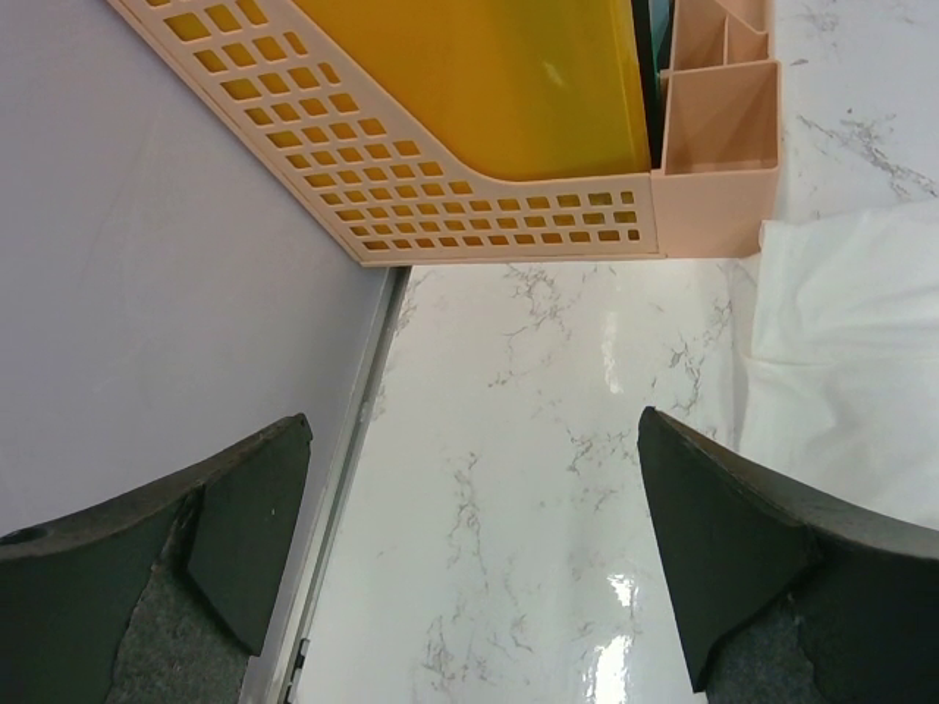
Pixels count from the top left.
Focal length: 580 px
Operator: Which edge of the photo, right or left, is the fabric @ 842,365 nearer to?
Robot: Right.
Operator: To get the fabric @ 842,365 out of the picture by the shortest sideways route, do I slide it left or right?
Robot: Right.
